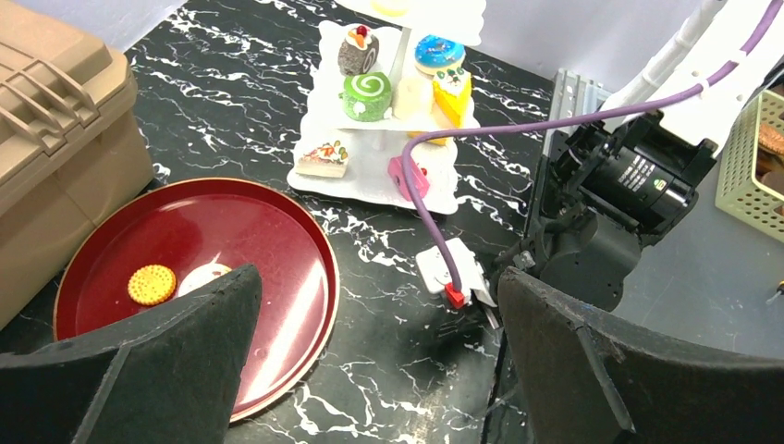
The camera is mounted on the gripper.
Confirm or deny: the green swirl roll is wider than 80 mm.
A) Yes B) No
B)
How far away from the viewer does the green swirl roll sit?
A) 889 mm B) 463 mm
B)
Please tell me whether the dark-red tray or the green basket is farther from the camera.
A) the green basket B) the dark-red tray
A)
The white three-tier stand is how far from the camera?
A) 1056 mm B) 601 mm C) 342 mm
B)
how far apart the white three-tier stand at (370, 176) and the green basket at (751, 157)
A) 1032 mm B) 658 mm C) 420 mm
B)
